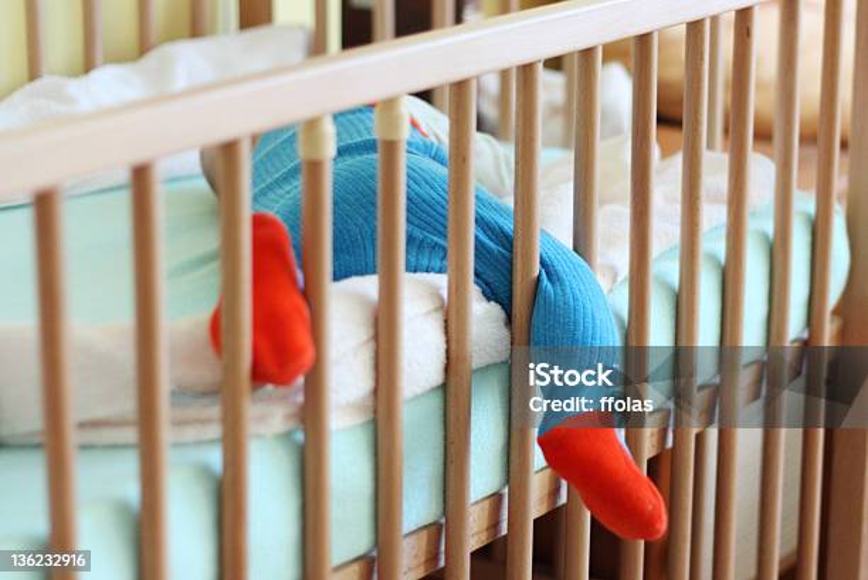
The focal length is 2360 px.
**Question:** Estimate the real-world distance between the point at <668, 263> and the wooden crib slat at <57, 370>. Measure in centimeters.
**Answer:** 79.1

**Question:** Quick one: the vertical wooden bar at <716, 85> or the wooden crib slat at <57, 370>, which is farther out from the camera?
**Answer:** vertical wooden bar

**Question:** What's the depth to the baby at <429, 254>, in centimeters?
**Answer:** 187.7

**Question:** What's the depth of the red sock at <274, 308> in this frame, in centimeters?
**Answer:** 161.4

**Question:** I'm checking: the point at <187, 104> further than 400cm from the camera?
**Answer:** No

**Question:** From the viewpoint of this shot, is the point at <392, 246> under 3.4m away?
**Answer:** Yes

